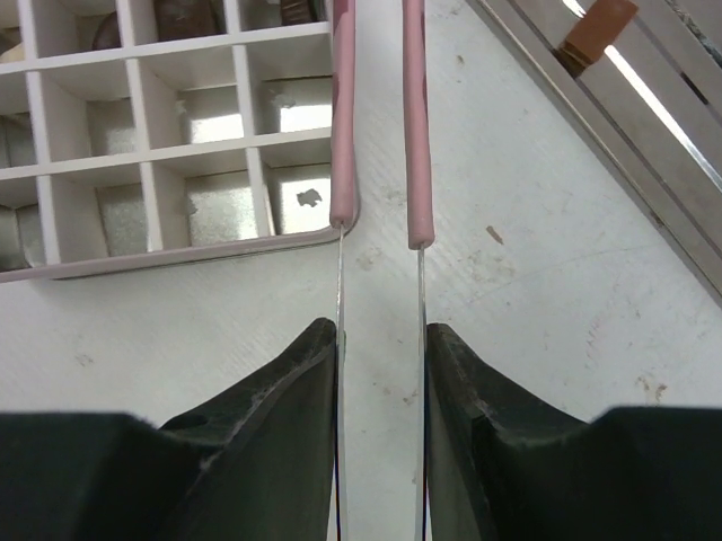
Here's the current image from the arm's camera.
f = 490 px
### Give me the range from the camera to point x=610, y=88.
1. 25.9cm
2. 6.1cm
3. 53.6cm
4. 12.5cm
1. 25.9cm

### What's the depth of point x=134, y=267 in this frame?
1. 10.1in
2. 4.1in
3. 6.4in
1. 10.1in

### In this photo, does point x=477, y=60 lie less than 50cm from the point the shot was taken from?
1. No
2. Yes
2. Yes

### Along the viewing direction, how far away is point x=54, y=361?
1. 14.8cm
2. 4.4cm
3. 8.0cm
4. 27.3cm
4. 27.3cm

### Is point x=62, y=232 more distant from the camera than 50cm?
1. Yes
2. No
2. No

